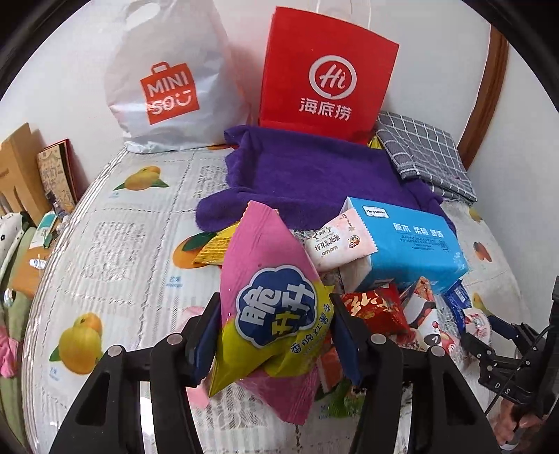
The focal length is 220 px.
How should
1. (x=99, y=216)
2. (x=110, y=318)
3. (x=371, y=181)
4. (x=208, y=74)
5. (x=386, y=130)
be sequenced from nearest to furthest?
(x=110, y=318)
(x=99, y=216)
(x=208, y=74)
(x=371, y=181)
(x=386, y=130)

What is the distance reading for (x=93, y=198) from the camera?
22.5cm

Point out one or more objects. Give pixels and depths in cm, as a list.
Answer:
- white Miniso bag [167, 87]: 23.2 cm
- purple towel [314, 174]: 31.7 cm
- red paper bag [324, 80]: 27.4 cm

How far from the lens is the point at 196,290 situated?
176 mm

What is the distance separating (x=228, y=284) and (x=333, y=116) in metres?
0.36

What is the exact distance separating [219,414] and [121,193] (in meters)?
0.28

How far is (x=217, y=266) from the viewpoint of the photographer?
19.5 centimetres

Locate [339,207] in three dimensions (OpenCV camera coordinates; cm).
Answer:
(6.9, -3.8, 22.4)

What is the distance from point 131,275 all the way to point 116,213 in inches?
4.00

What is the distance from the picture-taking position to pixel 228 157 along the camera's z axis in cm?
27.3

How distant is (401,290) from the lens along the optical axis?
0.18 metres

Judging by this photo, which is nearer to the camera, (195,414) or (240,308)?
(240,308)

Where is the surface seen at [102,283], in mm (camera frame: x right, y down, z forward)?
(-170, 40, 158)

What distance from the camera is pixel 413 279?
16.9 centimetres

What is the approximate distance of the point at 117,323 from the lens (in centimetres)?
13.9

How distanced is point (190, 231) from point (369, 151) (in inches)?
13.82

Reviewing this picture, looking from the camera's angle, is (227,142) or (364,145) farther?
(364,145)

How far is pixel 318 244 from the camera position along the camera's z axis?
0.625 ft
